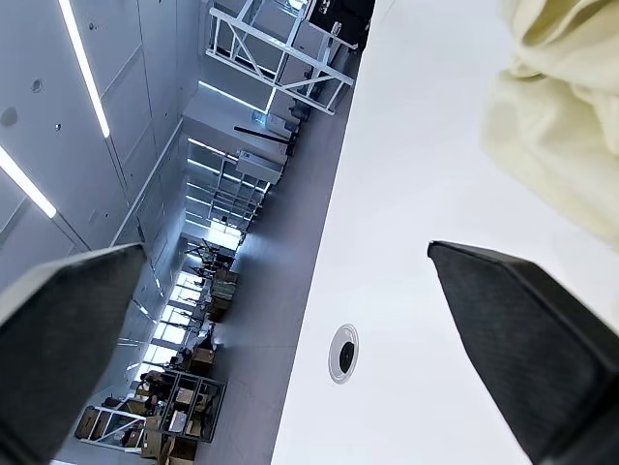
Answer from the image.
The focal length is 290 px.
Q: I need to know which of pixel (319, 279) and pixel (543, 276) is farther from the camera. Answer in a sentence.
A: Seen from the camera, of pixel (319, 279) and pixel (543, 276) the further one is pixel (319, 279).
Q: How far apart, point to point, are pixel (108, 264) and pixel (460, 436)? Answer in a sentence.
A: Measured point to point, pixel (108, 264) and pixel (460, 436) are 20.1 cm apart.
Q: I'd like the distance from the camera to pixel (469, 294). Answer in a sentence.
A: From the lens, pixel (469, 294) is about 7.5 cm away.
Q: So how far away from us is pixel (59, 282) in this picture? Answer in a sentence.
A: Seen from the camera, pixel (59, 282) lies at a depth of 6.1 cm.
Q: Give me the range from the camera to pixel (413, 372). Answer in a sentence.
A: Looking through the camera, pixel (413, 372) is about 22.8 cm away.
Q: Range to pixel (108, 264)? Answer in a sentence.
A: The distance between the lens and pixel (108, 264) is 7.5 cm.
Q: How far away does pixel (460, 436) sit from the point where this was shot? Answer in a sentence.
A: The distance between the lens and pixel (460, 436) is 17.2 cm.
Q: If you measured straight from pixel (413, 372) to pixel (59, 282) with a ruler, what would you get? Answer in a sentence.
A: The estimated distance from pixel (59, 282) to pixel (413, 372) is 23.3 cm.
